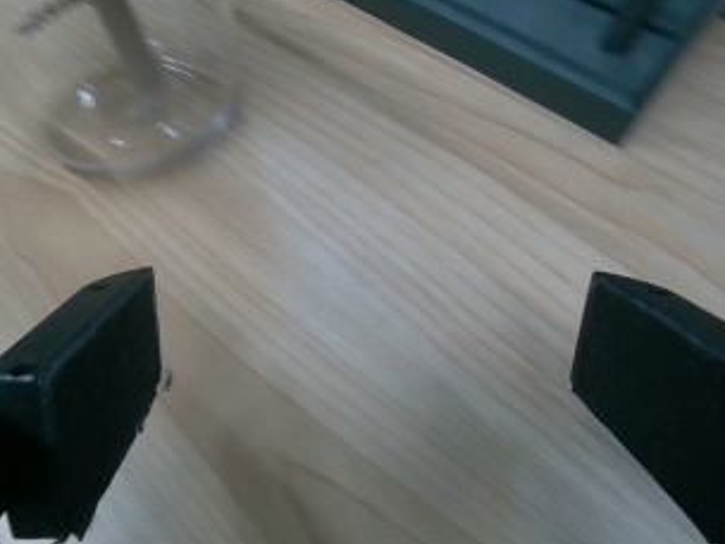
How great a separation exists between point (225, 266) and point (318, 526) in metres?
0.070

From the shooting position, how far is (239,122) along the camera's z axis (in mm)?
171

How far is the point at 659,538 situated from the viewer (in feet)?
0.367

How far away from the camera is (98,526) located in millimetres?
104

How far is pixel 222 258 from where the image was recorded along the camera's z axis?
14.2cm

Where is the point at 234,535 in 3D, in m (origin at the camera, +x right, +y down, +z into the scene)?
(-0.027, 0.055, 0.105)

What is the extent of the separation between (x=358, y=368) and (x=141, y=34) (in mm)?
119

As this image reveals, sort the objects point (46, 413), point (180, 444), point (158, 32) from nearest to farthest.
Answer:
1. point (46, 413)
2. point (180, 444)
3. point (158, 32)

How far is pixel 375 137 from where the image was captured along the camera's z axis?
17.0 centimetres

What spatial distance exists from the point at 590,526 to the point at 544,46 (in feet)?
0.470

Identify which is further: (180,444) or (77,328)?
(180,444)

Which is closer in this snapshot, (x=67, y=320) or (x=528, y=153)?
(x=67, y=320)

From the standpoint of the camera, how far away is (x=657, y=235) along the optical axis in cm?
15.4

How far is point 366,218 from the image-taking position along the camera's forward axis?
0.498ft

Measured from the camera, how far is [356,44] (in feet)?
0.643

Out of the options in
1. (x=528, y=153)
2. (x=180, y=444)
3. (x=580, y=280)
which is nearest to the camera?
(x=180, y=444)

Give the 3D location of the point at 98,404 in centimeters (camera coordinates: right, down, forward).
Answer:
(-3.6, 1.8, 6.8)

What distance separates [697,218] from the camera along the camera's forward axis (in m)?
0.158

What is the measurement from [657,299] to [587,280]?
0.065 meters

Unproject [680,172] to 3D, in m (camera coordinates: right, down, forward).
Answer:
(0.097, -0.030, 0.168)

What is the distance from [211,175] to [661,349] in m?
0.127

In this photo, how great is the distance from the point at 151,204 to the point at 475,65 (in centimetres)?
12.3

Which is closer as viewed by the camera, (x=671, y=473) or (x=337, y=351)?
(x=671, y=473)
